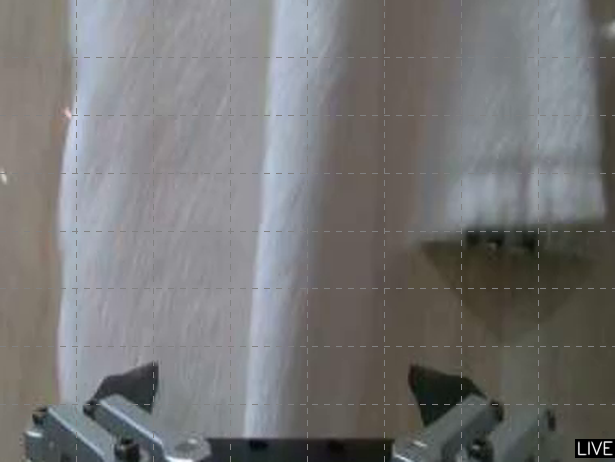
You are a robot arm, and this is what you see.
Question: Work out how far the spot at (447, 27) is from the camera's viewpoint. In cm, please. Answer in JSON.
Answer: {"value_cm": 23.1}

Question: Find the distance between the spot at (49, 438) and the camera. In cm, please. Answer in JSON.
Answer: {"value_cm": 14.4}

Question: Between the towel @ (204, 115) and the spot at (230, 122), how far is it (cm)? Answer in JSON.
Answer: {"value_cm": 1.1}

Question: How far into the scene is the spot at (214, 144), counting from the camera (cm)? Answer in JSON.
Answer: {"value_cm": 22.0}

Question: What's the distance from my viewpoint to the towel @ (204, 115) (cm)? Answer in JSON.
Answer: {"value_cm": 21.9}

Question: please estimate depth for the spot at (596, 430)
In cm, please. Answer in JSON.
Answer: {"value_cm": 92.5}

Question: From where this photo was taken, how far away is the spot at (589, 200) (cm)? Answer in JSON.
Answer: {"value_cm": 23.4}

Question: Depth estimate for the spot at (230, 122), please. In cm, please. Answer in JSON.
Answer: {"value_cm": 22.1}

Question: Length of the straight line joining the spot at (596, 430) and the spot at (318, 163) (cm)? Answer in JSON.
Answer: {"value_cm": 90.6}

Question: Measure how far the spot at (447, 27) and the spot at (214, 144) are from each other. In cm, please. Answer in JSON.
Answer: {"value_cm": 10.7}

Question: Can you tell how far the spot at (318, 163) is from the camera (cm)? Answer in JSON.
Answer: {"value_cm": 19.8}

